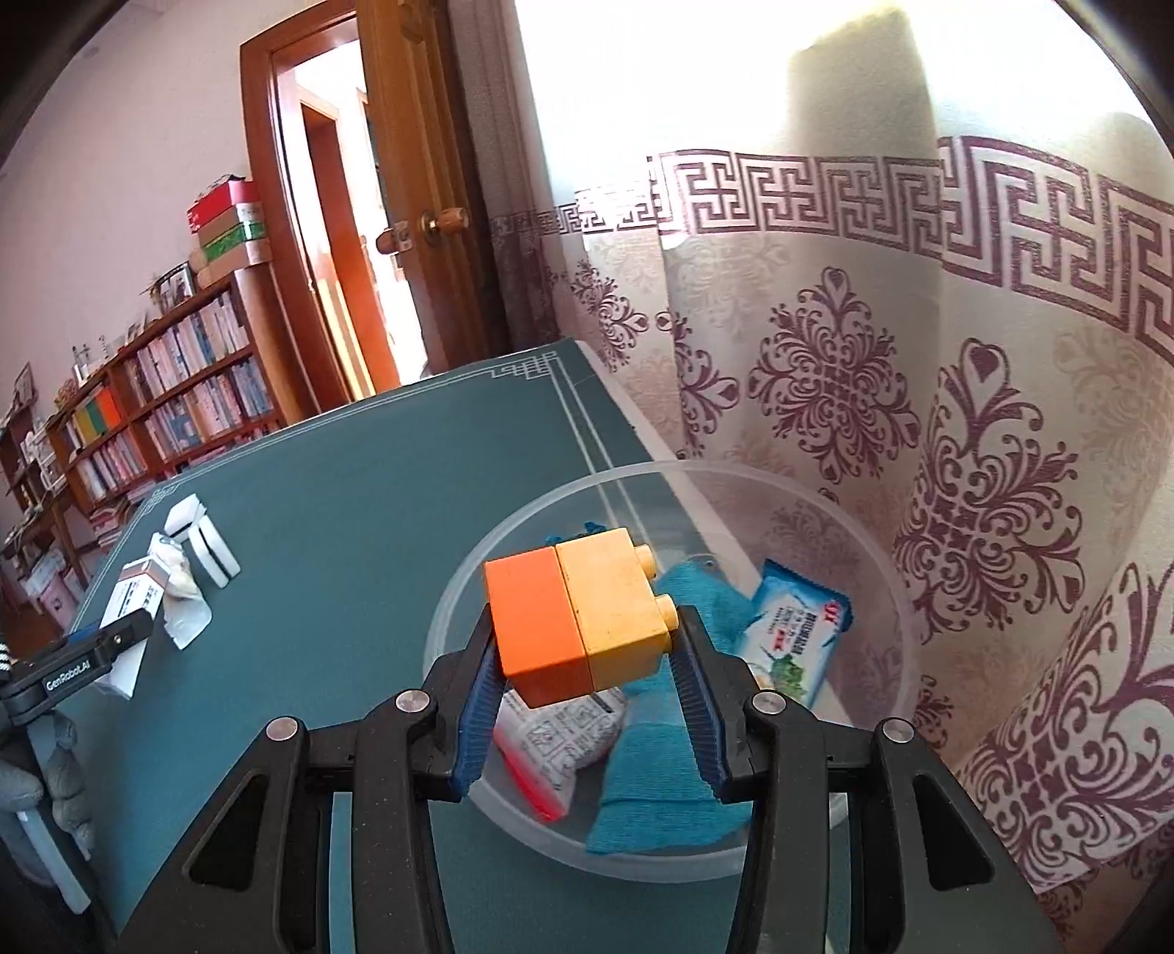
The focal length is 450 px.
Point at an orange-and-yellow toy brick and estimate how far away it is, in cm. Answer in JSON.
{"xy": [613, 637], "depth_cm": 9.7}
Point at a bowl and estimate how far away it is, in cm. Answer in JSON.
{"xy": [727, 518], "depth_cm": 27.2}
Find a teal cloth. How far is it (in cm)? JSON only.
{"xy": [654, 803], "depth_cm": 11.5}
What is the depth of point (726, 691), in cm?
8.1
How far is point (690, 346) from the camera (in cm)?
25.2
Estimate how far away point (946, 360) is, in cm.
12.0
